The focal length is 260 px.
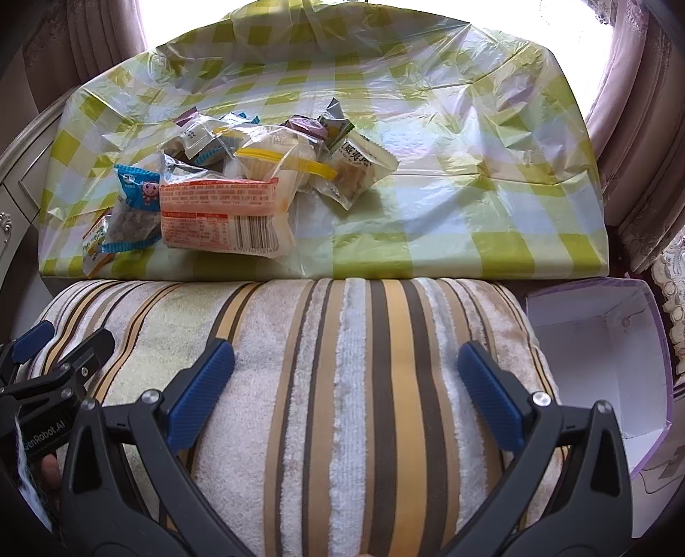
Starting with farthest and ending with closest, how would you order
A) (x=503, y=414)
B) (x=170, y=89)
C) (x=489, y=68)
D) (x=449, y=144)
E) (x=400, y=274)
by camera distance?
(x=170, y=89), (x=489, y=68), (x=449, y=144), (x=400, y=274), (x=503, y=414)

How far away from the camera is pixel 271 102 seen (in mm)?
341

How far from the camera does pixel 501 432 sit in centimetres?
6.5

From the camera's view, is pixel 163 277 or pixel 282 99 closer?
pixel 163 277

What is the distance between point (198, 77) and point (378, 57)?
0.422 meters

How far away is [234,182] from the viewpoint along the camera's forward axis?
13.9cm

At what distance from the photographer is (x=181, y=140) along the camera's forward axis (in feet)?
0.655

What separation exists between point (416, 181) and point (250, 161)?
0.485 ft

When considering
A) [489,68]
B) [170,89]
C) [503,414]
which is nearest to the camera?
[503,414]

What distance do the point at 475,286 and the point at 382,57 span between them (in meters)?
0.558

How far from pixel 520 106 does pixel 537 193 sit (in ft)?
0.533

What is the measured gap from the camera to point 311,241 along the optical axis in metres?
0.193

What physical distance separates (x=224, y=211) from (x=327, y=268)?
0.258ft

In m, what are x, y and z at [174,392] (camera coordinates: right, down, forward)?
(-0.055, 0.038, 0.068)

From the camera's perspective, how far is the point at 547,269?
0.175 meters

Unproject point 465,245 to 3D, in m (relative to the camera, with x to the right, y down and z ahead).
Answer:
(0.095, -0.025, 0.187)

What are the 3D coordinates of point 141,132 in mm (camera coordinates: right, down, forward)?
(-398, -281, 346)

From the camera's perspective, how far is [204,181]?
5.61 inches

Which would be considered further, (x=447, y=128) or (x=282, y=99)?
(x=282, y=99)

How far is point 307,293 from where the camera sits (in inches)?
5.96

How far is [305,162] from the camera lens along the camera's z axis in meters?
0.186

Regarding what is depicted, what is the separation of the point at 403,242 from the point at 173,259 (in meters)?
0.189
